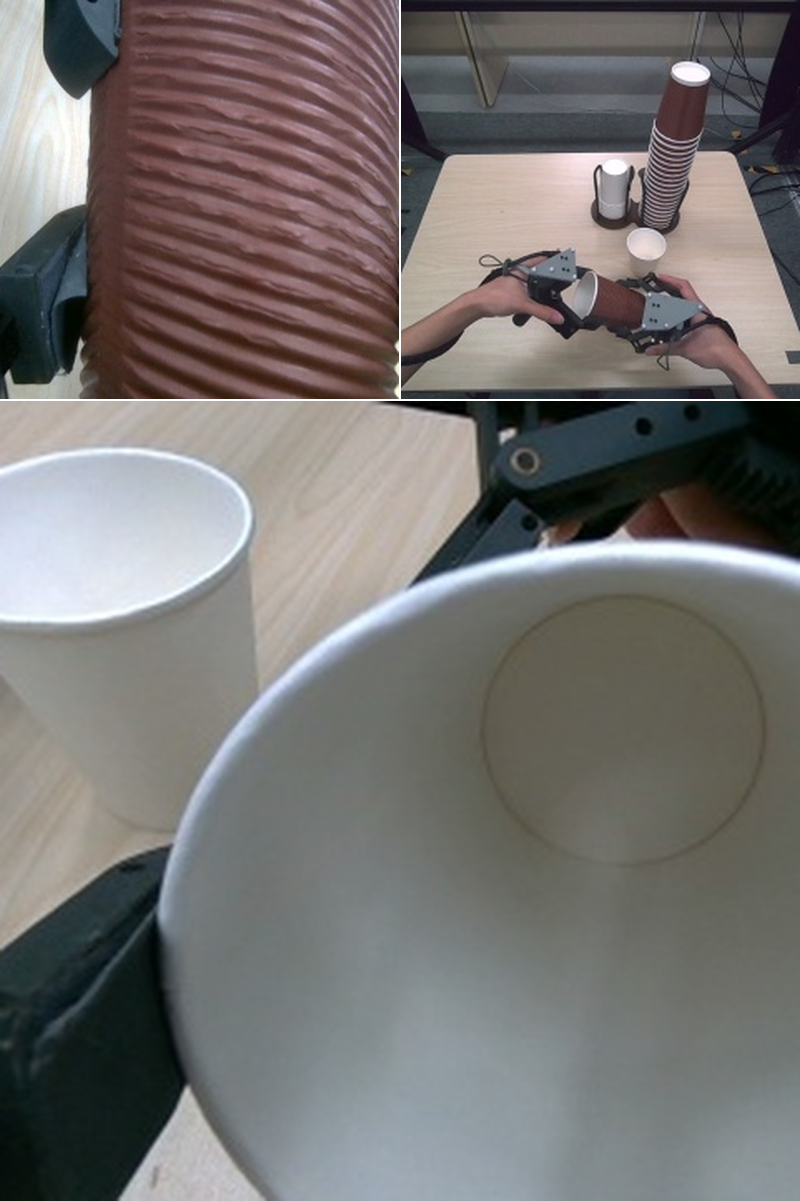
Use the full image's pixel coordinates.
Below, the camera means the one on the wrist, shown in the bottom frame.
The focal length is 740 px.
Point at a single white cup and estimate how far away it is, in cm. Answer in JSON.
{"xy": [93, 620], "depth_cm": 16.0}
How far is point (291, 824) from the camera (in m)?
0.075
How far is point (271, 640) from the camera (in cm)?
29.2
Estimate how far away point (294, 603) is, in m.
0.308
